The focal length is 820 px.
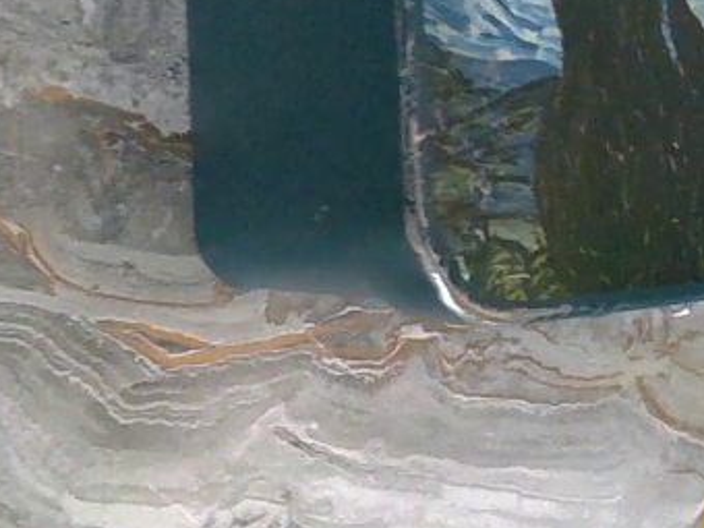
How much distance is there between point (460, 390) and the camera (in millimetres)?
193

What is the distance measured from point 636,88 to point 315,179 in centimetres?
4.7

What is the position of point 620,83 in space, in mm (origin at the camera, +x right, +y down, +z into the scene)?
(37, -25, 112)

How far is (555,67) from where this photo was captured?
0.345ft

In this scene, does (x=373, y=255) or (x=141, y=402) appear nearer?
(x=373, y=255)

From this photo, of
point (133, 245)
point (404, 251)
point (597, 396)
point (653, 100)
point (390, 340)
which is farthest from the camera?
point (597, 396)

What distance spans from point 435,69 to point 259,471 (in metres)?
0.100

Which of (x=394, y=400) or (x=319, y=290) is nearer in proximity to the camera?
(x=319, y=290)

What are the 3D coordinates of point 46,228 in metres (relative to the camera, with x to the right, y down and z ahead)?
(-0.054, -0.006, 0.142)

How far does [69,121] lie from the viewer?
144mm

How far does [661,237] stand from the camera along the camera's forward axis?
116 millimetres

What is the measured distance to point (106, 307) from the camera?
148 mm

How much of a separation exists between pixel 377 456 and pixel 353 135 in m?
0.098

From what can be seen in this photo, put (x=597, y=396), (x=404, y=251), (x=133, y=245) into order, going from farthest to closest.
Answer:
(x=597, y=396) > (x=133, y=245) > (x=404, y=251)

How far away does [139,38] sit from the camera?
0.151 metres

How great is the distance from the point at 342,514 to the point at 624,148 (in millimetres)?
102

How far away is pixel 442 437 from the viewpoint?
7.49 inches

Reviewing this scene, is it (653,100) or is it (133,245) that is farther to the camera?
(133,245)

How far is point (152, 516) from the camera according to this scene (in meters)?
0.153

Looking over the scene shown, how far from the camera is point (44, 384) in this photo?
0.467 ft

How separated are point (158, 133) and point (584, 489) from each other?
0.467 ft

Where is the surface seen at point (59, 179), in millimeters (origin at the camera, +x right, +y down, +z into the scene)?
(-53, -15, 143)

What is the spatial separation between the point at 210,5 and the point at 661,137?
0.081 meters
